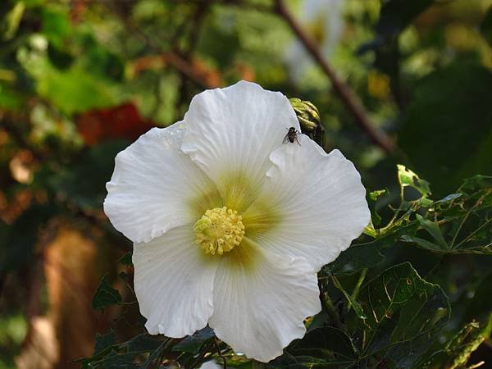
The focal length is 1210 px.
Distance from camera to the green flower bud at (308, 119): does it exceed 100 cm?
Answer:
No
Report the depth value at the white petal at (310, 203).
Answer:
47.1 cm.
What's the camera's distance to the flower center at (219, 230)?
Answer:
Looks like 47.4 cm.
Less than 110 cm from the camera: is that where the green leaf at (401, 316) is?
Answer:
Yes
